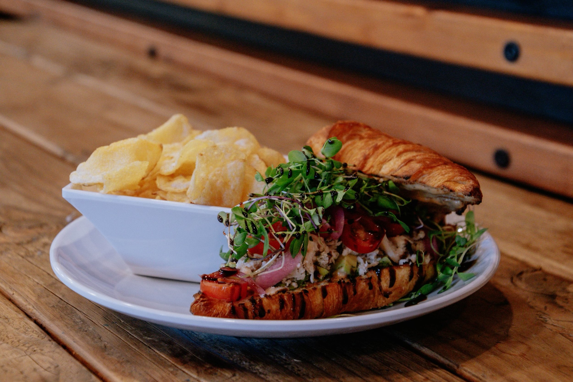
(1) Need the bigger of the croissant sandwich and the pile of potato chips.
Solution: the croissant sandwich
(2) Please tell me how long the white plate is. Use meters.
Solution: approximately 0.238 m
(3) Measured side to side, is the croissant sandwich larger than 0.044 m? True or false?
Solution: true
